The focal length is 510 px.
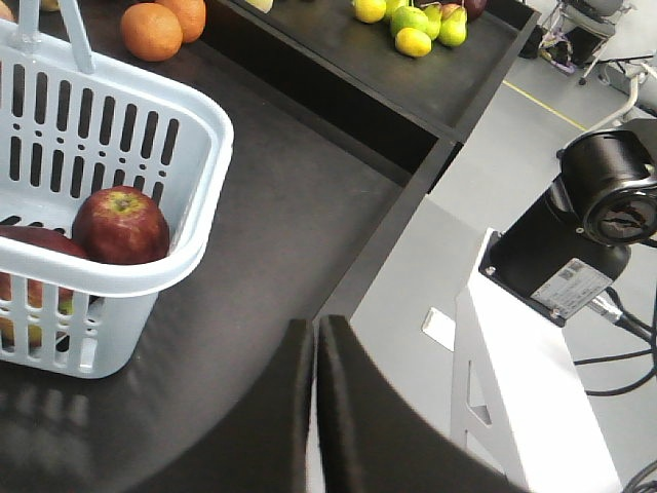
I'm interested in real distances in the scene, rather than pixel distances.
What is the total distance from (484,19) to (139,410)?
157.8 cm

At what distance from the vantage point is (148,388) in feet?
1.25

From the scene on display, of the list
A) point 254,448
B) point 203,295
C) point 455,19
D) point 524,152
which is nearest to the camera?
point 254,448

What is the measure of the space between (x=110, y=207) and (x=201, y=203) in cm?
8.1

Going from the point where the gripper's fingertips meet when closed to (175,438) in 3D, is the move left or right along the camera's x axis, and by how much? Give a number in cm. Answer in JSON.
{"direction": "left", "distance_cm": 10.3}

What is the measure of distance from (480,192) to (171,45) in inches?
78.31

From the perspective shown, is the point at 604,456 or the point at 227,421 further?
the point at 604,456

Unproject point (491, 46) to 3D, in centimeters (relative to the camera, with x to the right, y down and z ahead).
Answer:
(46.9, -49.1, 139.1)

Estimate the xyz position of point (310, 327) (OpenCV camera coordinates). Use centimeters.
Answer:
(-0.2, 2.3, 11.6)

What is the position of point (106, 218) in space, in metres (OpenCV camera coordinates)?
(-0.151, -0.006, 0.362)

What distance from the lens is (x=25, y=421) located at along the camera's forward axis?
33.6cm

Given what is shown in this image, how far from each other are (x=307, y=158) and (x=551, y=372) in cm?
39.2

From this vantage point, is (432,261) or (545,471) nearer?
(545,471)

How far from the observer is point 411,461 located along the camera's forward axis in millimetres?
64

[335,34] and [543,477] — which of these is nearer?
[543,477]

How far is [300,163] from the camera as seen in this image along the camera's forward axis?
66.8cm

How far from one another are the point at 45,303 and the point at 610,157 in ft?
1.39

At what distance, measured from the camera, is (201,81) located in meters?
0.72

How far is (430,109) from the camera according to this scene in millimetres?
939

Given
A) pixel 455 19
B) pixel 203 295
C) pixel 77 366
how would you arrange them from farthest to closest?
1. pixel 455 19
2. pixel 203 295
3. pixel 77 366

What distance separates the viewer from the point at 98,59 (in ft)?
1.22

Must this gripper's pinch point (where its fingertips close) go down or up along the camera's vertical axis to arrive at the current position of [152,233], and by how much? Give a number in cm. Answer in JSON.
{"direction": "up", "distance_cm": 2.5}

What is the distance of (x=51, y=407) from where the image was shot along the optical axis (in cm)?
34.8

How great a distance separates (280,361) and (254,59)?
29.01 inches

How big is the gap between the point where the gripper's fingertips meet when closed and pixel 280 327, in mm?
357

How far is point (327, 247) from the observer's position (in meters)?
0.57

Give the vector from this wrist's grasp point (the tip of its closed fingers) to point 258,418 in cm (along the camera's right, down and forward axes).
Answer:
(-0.9, -0.2, -4.5)
